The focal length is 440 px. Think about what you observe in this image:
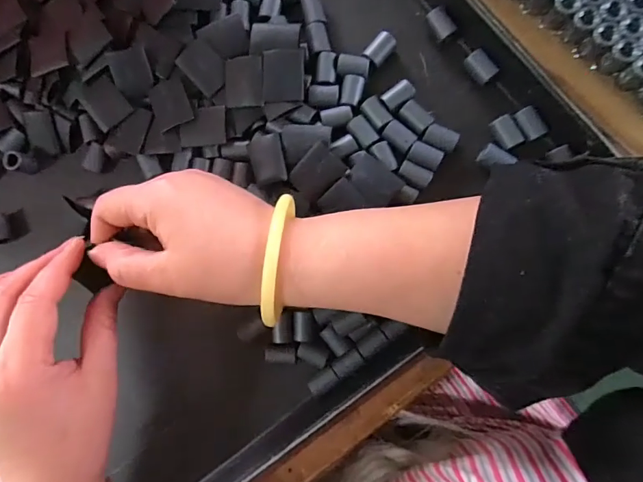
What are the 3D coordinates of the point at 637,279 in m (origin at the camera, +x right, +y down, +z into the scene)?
(0.129, 0.016, 0.193)

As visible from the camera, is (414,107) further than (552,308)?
Yes

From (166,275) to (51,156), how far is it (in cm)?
17.0

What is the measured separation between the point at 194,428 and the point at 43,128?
23.7 cm

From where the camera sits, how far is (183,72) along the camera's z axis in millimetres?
283

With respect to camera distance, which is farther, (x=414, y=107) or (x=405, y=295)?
(x=414, y=107)

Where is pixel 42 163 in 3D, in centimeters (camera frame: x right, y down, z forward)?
(-20.4, -5.7, 30.8)

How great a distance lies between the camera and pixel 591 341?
199 millimetres

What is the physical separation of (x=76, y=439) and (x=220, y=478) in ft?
0.371

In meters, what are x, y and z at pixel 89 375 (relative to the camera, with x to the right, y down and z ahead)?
(-0.123, 0.071, 0.224)

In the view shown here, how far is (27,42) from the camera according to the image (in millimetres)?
286

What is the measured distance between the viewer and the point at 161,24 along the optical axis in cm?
28.3

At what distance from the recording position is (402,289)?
0.695ft

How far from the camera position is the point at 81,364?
0.227 meters

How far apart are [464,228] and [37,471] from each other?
0.239 metres

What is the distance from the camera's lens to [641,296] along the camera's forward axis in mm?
192

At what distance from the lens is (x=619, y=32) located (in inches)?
10.51

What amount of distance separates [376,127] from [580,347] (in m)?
0.165

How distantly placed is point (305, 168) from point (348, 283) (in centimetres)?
9.5

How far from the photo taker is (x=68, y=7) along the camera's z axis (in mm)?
282

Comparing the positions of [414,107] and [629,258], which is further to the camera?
[414,107]
